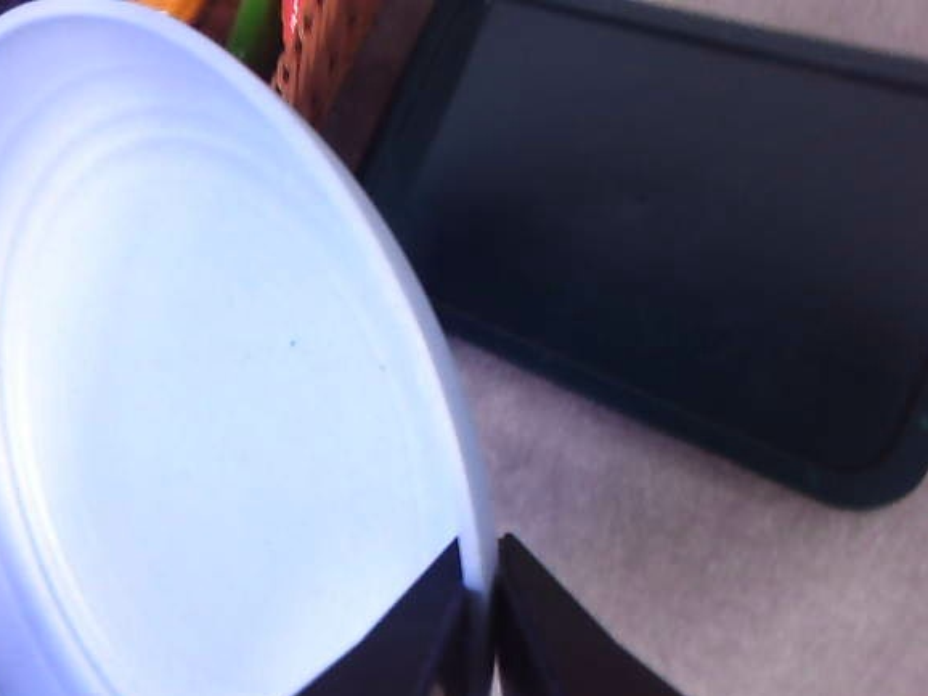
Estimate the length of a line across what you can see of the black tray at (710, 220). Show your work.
True size ≈ 16.3 cm
Opposite edges: (609, 400), (773, 32)
Apparent size = sqrt((773 - 609)^2 + (400 - 32)^2) = 403 px
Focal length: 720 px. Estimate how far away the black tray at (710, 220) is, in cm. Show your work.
Distance from the camera = focal length * true size / apparent size = 720 * 16.3 / 403 = 29.1 cm
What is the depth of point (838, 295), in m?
0.27
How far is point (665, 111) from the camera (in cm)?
30.5
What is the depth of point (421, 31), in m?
0.35
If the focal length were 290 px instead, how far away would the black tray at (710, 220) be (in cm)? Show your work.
Distance from the camera = focal length * true size / apparent size = 290 * 16.3 / 403 = 11.7 cm
